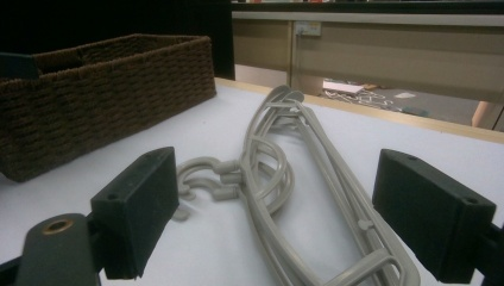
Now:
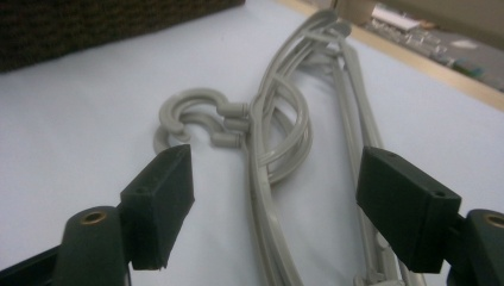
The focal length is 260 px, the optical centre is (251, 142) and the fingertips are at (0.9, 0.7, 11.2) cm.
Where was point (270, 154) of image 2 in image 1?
[264, 192]
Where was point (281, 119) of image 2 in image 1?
[265, 169]
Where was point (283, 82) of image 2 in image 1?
[261, 140]
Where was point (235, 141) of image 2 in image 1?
[233, 192]
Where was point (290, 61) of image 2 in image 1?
[263, 126]
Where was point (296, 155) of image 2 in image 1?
[284, 190]
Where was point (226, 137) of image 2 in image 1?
[225, 191]
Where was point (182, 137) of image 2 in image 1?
[188, 196]
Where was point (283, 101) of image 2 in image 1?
[264, 155]
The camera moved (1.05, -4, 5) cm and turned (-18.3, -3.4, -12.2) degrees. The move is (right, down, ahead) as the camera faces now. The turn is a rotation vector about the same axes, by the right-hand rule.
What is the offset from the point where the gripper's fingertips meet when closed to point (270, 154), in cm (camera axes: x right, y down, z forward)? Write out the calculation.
Match in image 1: (264, 192)
Lens distortion: small
With the camera's turn undone = (264, 192) rotated by (18.3, 3.4, 12.2) degrees = (277, 112)
Disparity in y = 112 - 154 = -42 px
Pixels from centre = 112 - 142 = -30 px
Depth = (focal length * move down - pixels from centre * move ahead) / disparity = (260 * (-4) - (-30) * 5) / (-42) = (-1040 - (-150)) / (-42) = -890 / (-42) = 21.2 cm
Right of the camera = (x - centre x) * depth / focal length = (270 - 251) * 21.2 / 260 = 1.5 cm
Down from the camera = (y - centre y) * depth / focal length = (154 - 142) * 21.2 / 260 = 1.0 cm
From the fingertips = (right, down, depth) - fingertips = (1.5, 1.0, 21.2) - (0.9, 0.7, 11.2) = (0.6, 0.3, 10.0) cm
Between the fingers? no
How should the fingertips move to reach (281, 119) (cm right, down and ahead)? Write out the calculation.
Match in image 1: (265, 169)
Lens distortion: small
With the camera's turn undone = (265, 169) rotated by (18.3, 3.4, 12.2) degrees = (284, 90)
Disparity in y = 90 - 119 = -29 px
Pixels from centre = 90 - 142 = -52 px
Depth = (focal length * move down - pixels from centre * move ahead) / disparity = (260 * (-4) - (-52) * 5) / (-29) = (-1040 - (-260)) / (-29) = -780 / (-29) = 26.9 cm
Right of the camera = (x - centre x) * depth / focal length = (281 - 251) * 26.9 / 260 = 3.1 cm
Down from the camera = (y - centre y) * depth / focal length = (119 - 142) * 26.9 / 260 = -2.4 cm
From the fingertips = (right, down, depth) - fingertips = (3.1, -2.4, 26.9) - (0.9, 0.7, 11.2) = (2.2, -3.1, 15.7) cm
Between the fingers? no
